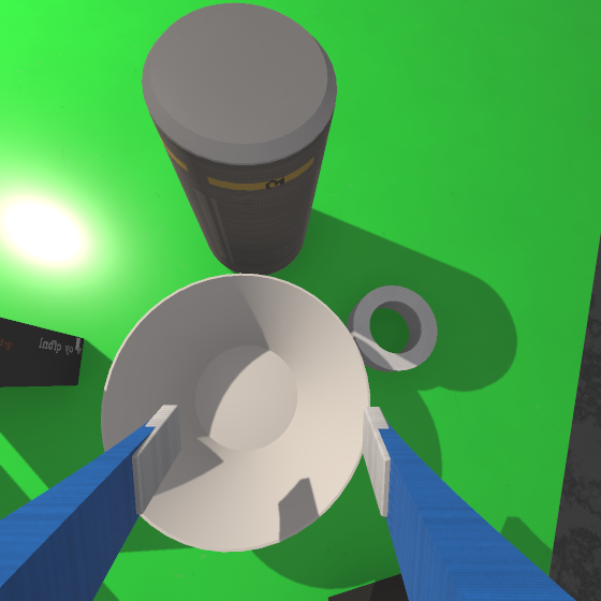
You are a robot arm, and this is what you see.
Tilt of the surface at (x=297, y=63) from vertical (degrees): 90
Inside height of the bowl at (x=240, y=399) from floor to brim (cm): 4.3
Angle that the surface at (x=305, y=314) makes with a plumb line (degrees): 34
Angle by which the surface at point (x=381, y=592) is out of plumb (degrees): 0
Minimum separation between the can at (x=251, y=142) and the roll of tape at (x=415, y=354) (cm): 5.0
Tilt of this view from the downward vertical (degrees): 15
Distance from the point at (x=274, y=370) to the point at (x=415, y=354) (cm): 8.4
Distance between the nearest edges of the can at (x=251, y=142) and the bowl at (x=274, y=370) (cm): 1.4
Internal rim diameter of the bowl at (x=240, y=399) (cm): 11.8
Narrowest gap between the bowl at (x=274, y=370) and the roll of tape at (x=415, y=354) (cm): 2.7
